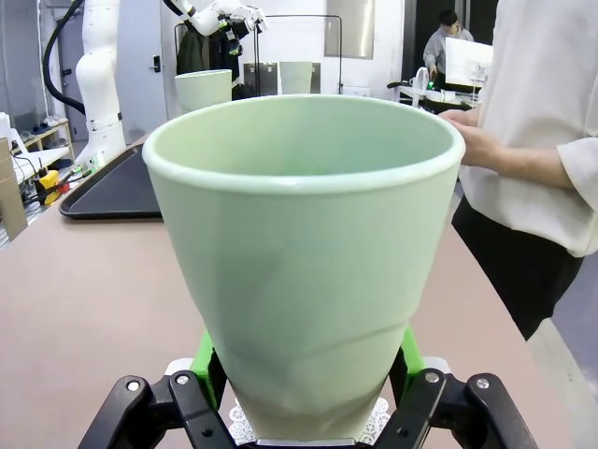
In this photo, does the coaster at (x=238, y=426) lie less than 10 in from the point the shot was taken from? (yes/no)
yes

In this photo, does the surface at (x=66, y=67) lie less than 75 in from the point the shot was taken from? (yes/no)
no

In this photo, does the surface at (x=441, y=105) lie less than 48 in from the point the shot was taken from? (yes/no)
no

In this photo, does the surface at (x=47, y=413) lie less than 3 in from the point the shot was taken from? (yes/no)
no

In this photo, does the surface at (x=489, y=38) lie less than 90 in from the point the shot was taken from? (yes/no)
no

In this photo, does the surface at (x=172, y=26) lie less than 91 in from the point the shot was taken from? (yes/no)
no

